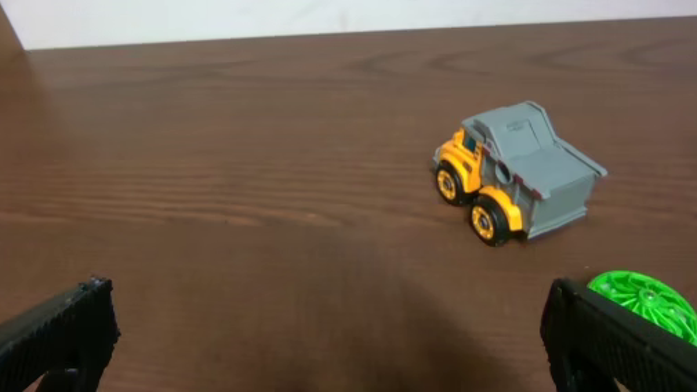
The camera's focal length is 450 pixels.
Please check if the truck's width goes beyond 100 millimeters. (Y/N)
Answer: N
